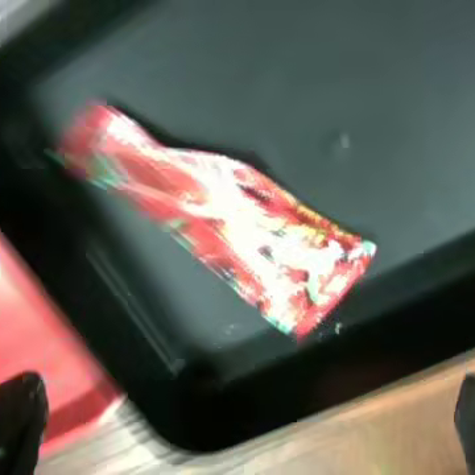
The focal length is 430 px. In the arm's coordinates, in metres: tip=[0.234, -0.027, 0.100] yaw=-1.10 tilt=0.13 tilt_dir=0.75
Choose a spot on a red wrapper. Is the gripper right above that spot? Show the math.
Red wrapper: pixel (227, 226)
Going straight down, the gripper lands at: (259, 246)
Offset right in the picture ~ -0.014 m
Offset up in the picture ~ 0.009 m
Picture right, in the arm's axes = (cos(yaw), sin(yaw)) = (cos(-1.10), sin(-1.10)) = (0.454, -0.891)
Picture up, in the arm's axes = (-sin(yaw), cos(yaw)) = (0.891, 0.454)
Move = offset right * picture right + offset up * picture up = -0.014 * (0.454, -0.891) + 0.009 * (0.891, 0.454) = (0.002, 0.017) m
Goal = tip + move = (0.234, -0.027) + (0.002, 0.017) = (0.236, -0.010) m
Distance to move = sqrt(0.002**2 + 0.017**2) = 0.017 m
Lined up (within 0.02 m)? 0.017 < 0.02, so yes
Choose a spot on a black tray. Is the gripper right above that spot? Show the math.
Black tray: pixel (453, 119)
Going straight down, the gripper lands at: (259, 246)
Offset right in the picture ~ 0.078 m
Offset up in the picture ~ 0.056 m
Picture right, in the arm's axes = (cos(yaw), sin(yaw)) = (cos(-1.10), sin(-1.10)) = (0.454, -0.891)
Picture up, in the arm's axes = (-sin(yaw), cos(yaw)) = (0.891, 0.454)
Move = offset right * picture right + offset up * picture up = 0.078 * (0.454, -0.891) + 0.056 * (0.891, 0.454) = (0.085, -0.044) m
Goal = tip + move = (0.234, -0.027) + (0.085, -0.044) = (0.319, -0.071) m
Distance to move = sqrt(0.085**2 + (-0.044)**2) = 0.096 m
Lined up (within 0.02 m)? 0.096 >= 0.02, so no
